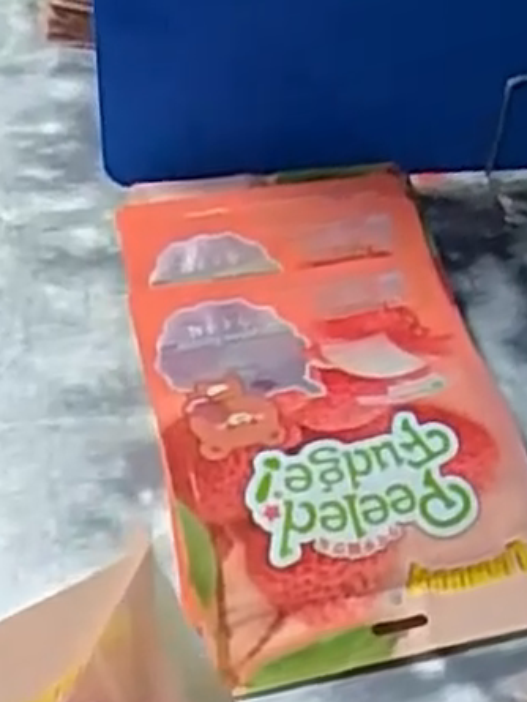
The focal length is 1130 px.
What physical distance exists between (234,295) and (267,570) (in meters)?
0.163

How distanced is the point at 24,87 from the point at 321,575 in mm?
440

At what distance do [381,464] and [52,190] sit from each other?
0.296 metres

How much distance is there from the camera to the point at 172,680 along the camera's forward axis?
0.240m

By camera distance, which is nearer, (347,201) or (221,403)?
(221,403)

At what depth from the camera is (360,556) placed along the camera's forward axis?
470mm

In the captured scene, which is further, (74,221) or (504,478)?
(74,221)

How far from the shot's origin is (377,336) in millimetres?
558

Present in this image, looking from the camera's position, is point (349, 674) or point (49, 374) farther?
point (49, 374)

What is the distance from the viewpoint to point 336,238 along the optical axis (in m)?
0.602

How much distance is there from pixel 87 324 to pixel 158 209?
0.246ft

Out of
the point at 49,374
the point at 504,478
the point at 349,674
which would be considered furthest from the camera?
the point at 49,374

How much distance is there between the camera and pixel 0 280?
61.9 centimetres

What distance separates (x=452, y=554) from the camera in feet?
1.554

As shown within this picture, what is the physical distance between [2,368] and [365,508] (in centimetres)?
20.0

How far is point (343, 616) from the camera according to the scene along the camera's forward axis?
0.459 m

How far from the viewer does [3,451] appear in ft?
1.732

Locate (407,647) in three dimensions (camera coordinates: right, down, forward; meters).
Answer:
(0.058, 0.120, 0.453)

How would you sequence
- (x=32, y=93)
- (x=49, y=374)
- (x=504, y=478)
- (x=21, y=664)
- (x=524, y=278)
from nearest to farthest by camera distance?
1. (x=21, y=664)
2. (x=504, y=478)
3. (x=49, y=374)
4. (x=524, y=278)
5. (x=32, y=93)

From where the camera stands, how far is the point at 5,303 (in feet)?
1.976

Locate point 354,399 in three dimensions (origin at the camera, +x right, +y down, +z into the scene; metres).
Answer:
(0.041, 0.022, 0.514)

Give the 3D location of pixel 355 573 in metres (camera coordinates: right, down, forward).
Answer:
(0.038, 0.092, 0.467)

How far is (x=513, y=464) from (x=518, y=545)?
3.8 centimetres
